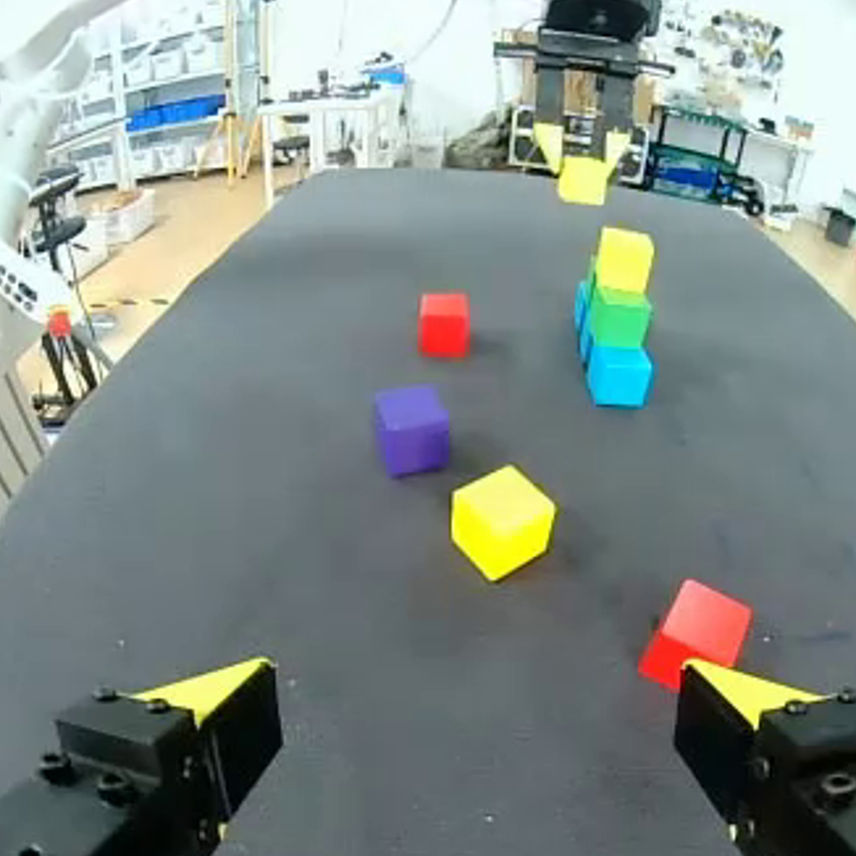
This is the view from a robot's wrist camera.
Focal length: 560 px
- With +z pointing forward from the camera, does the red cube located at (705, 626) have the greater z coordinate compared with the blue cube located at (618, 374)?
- no
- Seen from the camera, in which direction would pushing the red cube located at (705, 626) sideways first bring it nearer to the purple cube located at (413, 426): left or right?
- left
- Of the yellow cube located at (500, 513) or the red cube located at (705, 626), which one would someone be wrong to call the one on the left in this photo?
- the red cube
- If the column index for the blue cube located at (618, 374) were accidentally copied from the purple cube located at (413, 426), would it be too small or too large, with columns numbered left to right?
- too small
